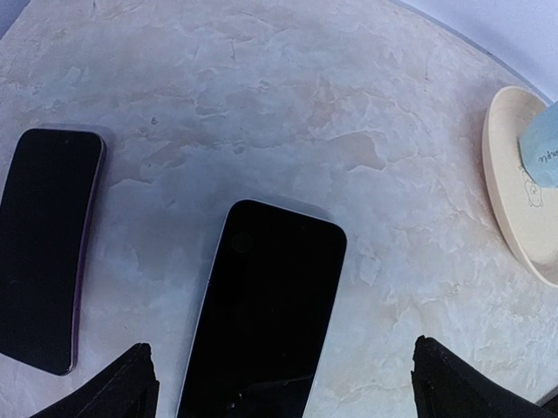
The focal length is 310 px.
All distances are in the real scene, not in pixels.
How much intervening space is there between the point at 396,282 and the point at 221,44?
0.677ft

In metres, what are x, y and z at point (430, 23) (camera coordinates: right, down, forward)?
(0.159, -0.197, 0.258)

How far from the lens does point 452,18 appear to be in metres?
0.280

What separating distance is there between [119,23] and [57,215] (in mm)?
158

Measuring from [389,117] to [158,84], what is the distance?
0.167 metres

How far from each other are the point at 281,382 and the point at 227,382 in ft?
0.095

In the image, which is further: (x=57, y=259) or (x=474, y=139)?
(x=474, y=139)

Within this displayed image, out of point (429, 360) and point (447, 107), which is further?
point (447, 107)

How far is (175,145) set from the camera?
0.587 feet

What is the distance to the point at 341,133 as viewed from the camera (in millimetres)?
202

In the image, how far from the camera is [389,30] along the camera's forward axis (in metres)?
0.241

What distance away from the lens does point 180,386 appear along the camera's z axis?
14.8 cm

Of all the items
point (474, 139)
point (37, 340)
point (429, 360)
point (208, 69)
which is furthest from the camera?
point (474, 139)

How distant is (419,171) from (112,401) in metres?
0.222

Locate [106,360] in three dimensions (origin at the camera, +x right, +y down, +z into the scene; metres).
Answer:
(-0.099, 0.087, 0.143)

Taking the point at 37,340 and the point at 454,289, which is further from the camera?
the point at 454,289

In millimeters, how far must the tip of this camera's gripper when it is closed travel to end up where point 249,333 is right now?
64

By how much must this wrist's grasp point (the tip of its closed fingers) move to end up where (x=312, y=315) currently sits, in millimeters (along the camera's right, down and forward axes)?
(17, 8, 68)

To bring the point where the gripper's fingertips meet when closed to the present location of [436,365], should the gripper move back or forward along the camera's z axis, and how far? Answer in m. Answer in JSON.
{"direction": "back", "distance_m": 0.018}

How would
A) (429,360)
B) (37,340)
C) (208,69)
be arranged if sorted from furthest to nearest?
(208,69), (37,340), (429,360)

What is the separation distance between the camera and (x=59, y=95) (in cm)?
17.0

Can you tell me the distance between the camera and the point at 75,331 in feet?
0.453

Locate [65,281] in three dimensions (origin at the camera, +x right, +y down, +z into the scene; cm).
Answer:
(-11.9, 4.0, 13.9)

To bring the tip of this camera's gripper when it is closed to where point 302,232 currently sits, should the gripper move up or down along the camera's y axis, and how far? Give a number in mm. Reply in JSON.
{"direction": "up", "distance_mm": 38}

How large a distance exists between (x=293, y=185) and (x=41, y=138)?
0.167m

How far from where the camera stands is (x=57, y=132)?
15.5 cm

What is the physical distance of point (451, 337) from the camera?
0.609ft
